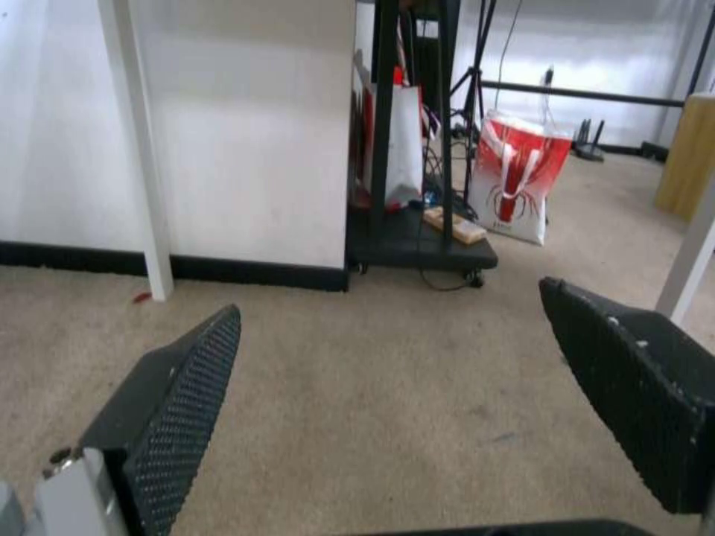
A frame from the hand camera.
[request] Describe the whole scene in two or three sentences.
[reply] Two dark, textured gripper fingers frame a view of a room with a beige floor and white walls. Further back, a black wheeled stand holds some bags and cables, and a red and white bag sits on the floor beside it. Pale legs, perhaps of tables, stand at the left and right.
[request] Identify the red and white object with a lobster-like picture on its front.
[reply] It is a carrier bag with handles.
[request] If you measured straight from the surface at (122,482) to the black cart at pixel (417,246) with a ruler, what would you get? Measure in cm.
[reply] 92.8
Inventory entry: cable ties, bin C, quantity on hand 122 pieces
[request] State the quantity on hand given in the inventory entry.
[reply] 122 pieces
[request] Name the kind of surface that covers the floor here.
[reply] Beige carpet
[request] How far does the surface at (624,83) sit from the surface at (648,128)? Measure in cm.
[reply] 34.8
